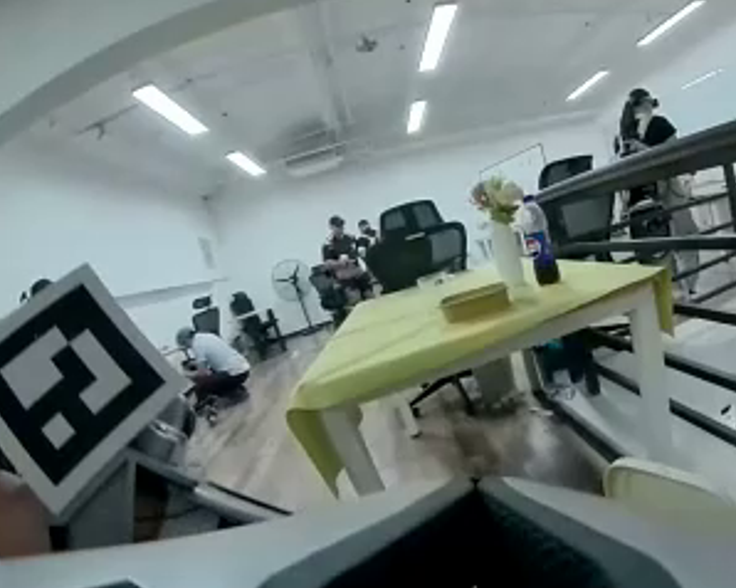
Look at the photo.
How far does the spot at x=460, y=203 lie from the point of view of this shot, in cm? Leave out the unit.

538.6

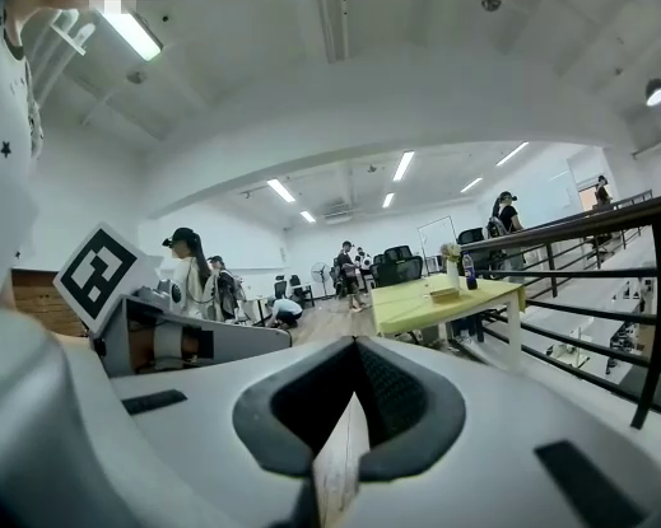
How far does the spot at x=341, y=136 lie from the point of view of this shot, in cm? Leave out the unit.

160.4

